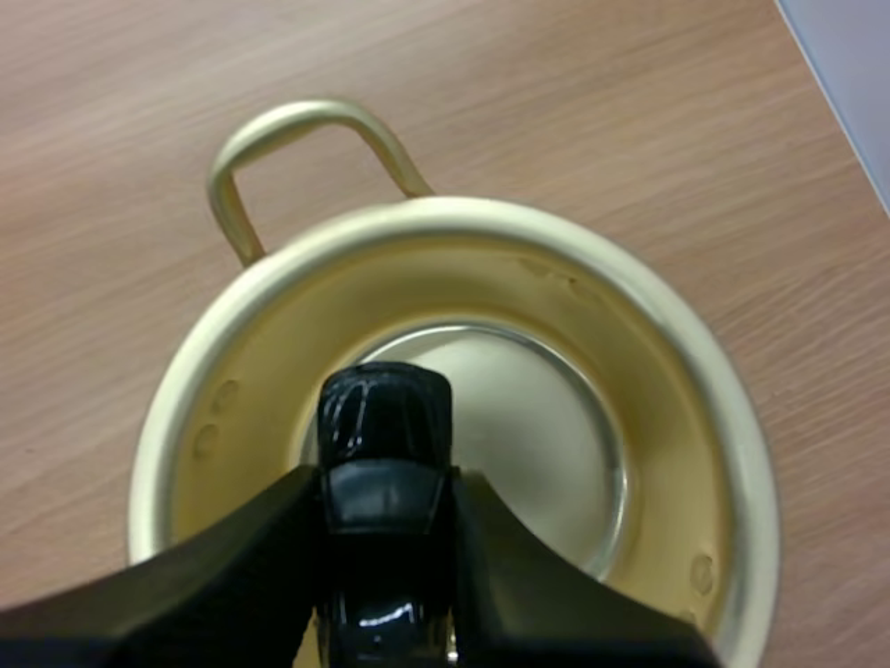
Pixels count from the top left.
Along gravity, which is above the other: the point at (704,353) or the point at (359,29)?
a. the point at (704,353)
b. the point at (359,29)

a

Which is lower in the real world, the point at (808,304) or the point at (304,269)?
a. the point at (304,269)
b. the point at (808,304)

b

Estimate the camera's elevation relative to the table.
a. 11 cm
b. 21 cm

b

